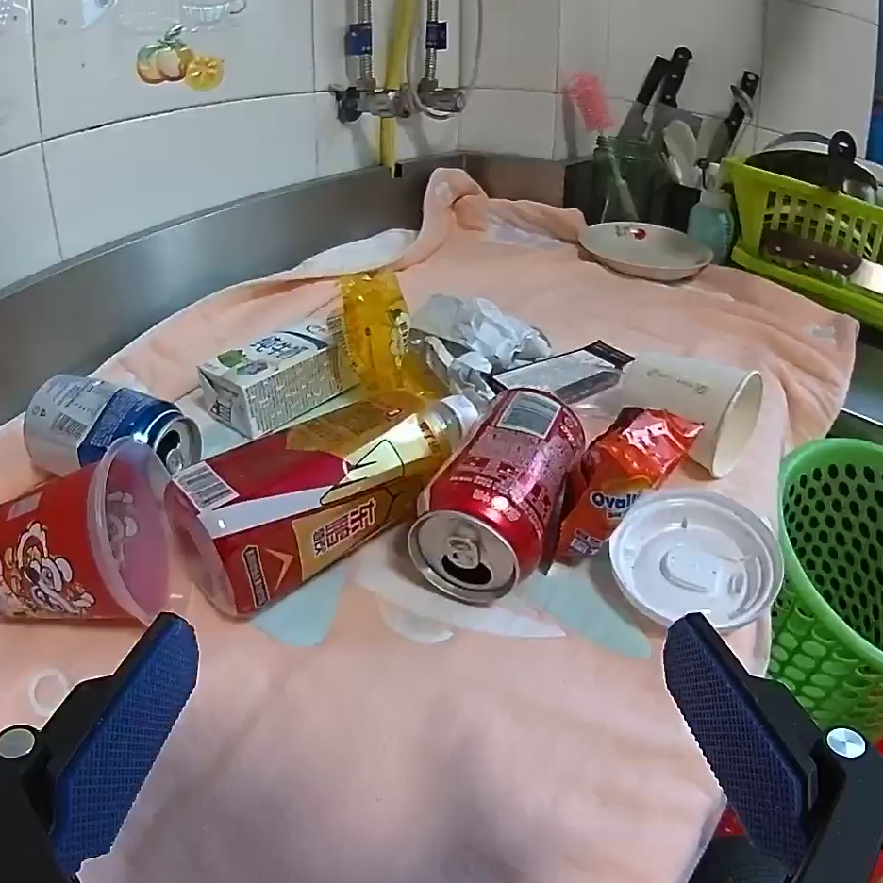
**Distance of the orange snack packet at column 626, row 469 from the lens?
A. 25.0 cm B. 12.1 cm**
A

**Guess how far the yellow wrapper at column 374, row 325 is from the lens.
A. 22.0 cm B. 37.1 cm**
B

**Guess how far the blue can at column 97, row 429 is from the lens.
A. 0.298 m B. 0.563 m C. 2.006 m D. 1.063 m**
A

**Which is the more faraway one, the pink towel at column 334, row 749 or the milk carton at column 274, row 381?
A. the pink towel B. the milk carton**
B

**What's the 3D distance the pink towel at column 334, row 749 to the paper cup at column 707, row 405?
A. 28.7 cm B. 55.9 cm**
A

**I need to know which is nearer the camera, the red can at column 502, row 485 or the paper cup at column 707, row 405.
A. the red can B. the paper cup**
A

